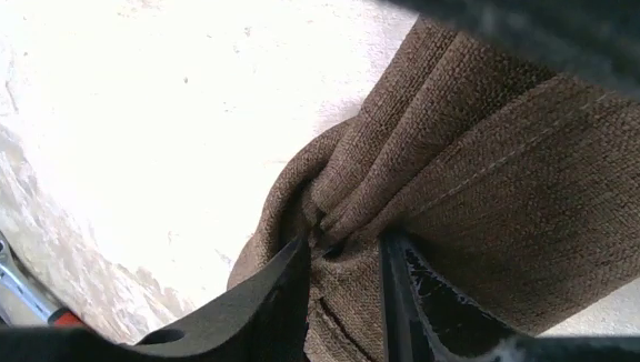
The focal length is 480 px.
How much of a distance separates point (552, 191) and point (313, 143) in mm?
68

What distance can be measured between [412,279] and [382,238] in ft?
0.109

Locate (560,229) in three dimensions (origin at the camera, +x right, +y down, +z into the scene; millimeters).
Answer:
(59, 12, 112)

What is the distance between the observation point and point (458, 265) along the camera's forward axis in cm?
13.1

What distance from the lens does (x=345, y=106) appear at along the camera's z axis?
0.148 m

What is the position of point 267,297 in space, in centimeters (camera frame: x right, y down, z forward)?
(-1.0, 2.2, 9.4)

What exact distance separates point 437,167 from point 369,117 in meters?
0.022

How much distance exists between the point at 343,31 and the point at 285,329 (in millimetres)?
83

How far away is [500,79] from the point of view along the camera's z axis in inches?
3.97

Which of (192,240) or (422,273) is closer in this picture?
(422,273)

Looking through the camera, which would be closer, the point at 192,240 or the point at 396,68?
the point at 396,68

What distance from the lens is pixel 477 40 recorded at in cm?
9.7

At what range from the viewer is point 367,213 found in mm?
134

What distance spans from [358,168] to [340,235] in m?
0.024

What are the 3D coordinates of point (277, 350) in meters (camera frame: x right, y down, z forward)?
(-0.007, 0.030, 0.088)

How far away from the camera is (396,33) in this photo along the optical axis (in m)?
0.127

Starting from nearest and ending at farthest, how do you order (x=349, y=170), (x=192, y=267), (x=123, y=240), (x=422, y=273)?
(x=422, y=273)
(x=349, y=170)
(x=192, y=267)
(x=123, y=240)

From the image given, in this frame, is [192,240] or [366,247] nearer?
[366,247]

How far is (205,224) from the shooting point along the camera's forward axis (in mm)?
225

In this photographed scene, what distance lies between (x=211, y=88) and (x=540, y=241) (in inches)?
4.91

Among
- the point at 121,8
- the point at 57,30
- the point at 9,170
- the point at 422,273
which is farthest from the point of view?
the point at 9,170

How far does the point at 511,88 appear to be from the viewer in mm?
102

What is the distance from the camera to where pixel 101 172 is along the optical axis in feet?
0.840
